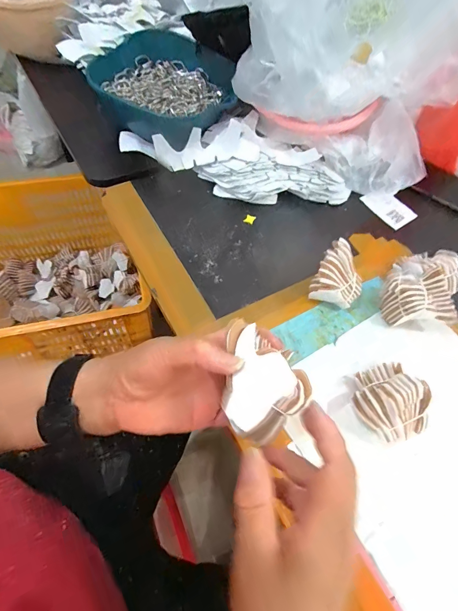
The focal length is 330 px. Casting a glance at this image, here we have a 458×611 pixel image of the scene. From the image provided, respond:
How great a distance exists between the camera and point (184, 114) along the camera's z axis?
0.507m

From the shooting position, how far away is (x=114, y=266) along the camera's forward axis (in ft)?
2.961

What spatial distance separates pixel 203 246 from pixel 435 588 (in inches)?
17.31

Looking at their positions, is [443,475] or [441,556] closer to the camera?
[441,556]

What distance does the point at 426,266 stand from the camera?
42.4cm

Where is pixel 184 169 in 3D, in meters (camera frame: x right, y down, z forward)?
(-0.070, -0.216, 0.521)

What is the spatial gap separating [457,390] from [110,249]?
2.795ft

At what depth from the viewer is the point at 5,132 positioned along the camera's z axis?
1.368 meters

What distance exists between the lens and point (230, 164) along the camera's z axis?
0.512 meters

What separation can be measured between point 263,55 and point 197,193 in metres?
0.203

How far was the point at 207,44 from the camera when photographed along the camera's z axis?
540 mm

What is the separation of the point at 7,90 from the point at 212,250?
4.768ft

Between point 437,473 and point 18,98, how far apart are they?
5.672ft

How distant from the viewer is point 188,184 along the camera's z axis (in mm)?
522

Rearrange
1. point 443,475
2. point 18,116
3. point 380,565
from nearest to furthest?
point 380,565, point 443,475, point 18,116

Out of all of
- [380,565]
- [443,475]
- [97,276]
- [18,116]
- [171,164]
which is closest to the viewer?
[380,565]

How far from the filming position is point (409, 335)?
1.400 feet

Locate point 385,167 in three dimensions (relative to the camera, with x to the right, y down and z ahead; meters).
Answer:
(0.250, -0.221, 0.523)

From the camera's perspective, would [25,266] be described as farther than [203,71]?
Yes

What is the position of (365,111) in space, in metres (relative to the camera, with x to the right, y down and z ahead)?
(0.215, -0.306, 0.517)

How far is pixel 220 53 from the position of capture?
0.556 meters

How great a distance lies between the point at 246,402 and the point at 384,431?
191mm

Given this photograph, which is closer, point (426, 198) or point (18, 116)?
point (426, 198)
